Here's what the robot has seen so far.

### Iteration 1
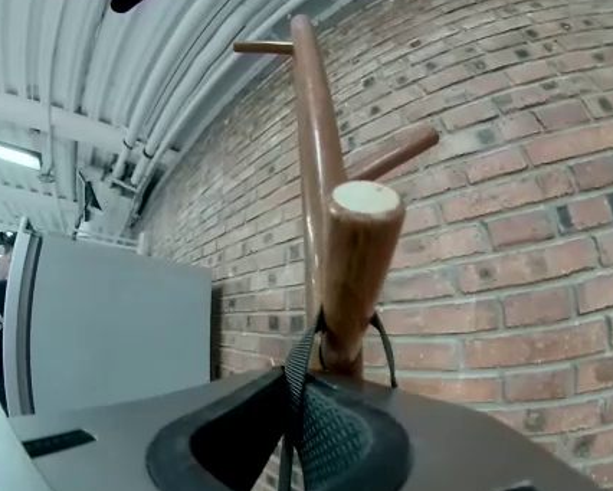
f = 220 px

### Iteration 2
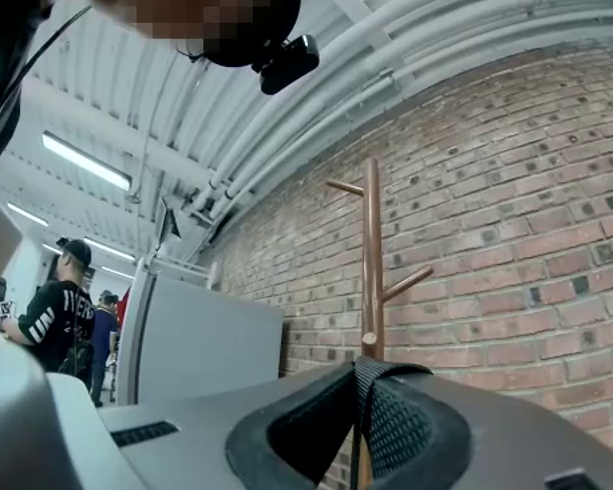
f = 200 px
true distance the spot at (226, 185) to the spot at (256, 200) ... 304 millimeters
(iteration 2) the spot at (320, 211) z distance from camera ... 1020 millimeters
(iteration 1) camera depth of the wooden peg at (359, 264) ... 56 millimeters
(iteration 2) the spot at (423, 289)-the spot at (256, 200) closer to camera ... the spot at (423, 289)
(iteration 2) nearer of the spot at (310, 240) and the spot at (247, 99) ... the spot at (310, 240)
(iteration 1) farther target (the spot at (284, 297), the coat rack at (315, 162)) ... the spot at (284, 297)
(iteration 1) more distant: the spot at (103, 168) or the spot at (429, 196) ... the spot at (103, 168)
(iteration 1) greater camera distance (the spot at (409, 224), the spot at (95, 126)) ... the spot at (95, 126)
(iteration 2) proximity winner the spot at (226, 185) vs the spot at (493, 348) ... the spot at (493, 348)
